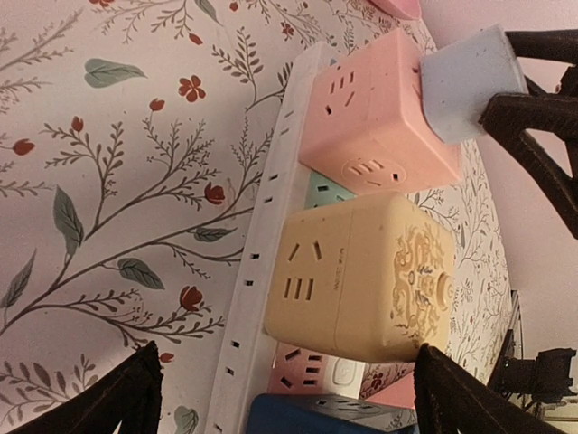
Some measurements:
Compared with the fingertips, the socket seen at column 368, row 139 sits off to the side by 3.2 centimeters to the right.
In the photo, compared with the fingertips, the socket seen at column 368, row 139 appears higher.
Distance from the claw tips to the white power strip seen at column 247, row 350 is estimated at 3.1 centimeters.
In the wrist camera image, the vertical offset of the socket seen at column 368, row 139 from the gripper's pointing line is 6.3 centimeters up.
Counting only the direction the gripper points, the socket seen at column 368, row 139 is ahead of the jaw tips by 5.7 centimeters.
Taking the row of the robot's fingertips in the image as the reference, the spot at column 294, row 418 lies below it.
